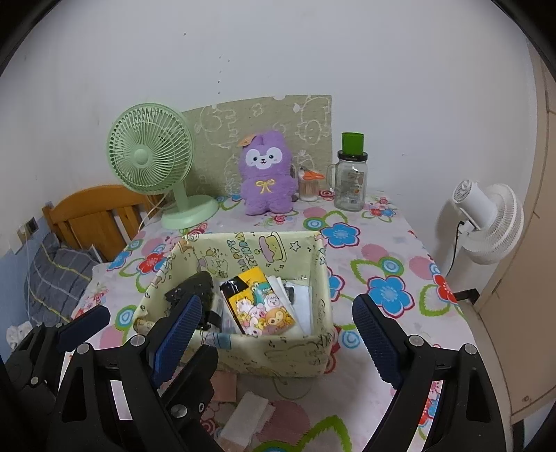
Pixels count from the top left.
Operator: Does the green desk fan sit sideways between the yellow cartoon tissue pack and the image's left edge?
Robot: Yes.
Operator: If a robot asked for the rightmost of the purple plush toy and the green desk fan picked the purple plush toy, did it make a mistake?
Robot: No.
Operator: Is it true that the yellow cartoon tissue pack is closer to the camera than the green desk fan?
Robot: Yes.
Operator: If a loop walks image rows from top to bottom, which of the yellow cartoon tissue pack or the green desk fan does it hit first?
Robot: The green desk fan.
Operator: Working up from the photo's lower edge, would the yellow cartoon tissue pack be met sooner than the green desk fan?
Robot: Yes.
